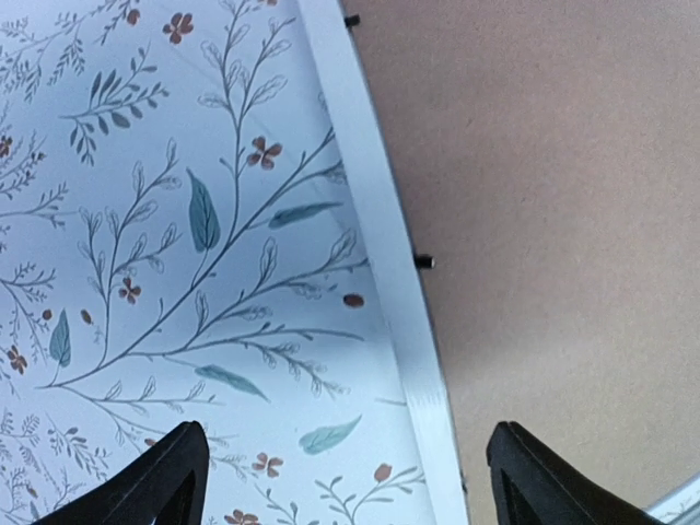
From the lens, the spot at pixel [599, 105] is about 0.13 metres away.
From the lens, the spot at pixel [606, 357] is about 0.13 metres away.
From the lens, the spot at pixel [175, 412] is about 0.15 metres away.
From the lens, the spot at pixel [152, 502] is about 0.06 metres away.
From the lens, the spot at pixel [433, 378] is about 0.14 metres away.
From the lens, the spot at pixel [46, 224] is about 0.15 metres away.
